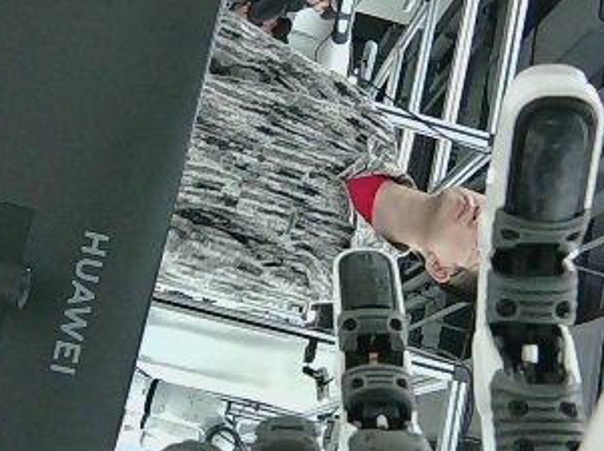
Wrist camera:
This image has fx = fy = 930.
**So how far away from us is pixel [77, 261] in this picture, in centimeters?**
69.8 cm.

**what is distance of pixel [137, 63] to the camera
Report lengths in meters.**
0.733 m.

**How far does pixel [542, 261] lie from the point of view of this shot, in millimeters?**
191 mm.

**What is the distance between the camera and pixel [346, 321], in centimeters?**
25.8 cm.

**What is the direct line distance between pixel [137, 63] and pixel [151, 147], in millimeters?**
70 mm.

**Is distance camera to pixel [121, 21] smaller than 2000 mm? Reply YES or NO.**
YES.

